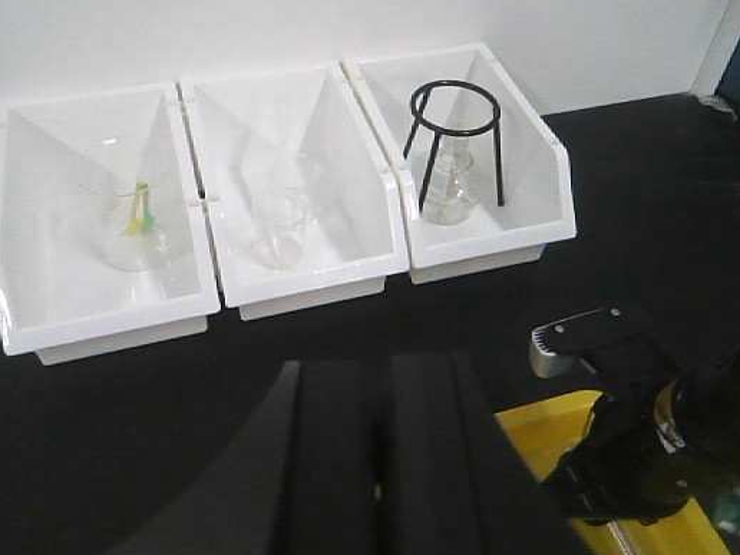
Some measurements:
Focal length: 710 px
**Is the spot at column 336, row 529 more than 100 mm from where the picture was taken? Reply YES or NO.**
NO.

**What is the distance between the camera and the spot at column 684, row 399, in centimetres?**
33.1

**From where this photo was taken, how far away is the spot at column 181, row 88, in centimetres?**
64.7

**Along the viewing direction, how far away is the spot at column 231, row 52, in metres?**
0.650

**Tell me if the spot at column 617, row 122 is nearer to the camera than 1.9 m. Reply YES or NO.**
YES.

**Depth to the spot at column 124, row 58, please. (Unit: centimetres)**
62.3

